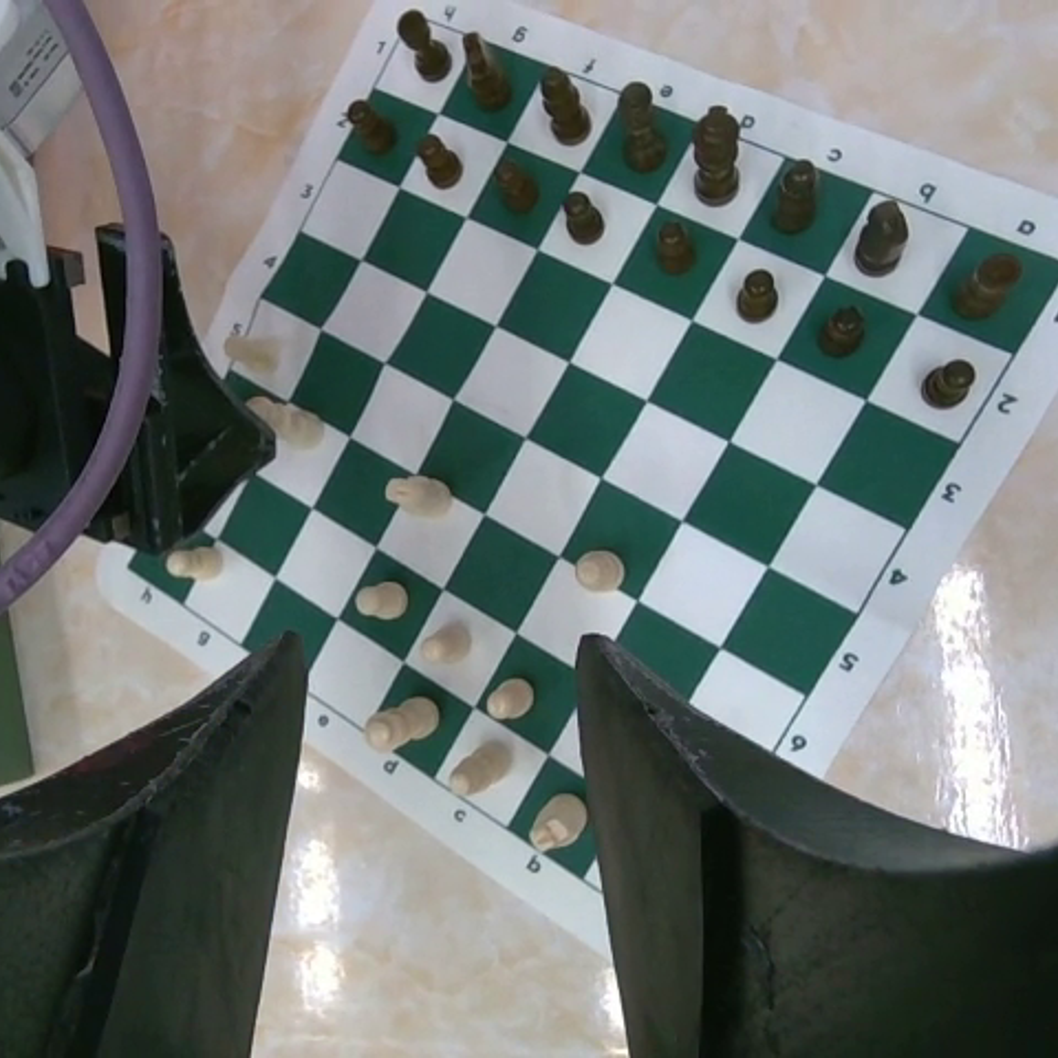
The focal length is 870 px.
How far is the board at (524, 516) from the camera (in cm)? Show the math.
Real size ≈ 33.5 cm
Edges: (366, 783), (775, 98)
Apparent size = √((775 − 366)² + (783 − 98)²) = 798 px
Distance = focal length × real size ÷ apparent size = 870 × 33.5 ÷ 798 = 36.5 cm
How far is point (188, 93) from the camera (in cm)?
43.5
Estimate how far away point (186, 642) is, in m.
0.416
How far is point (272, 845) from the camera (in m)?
0.119
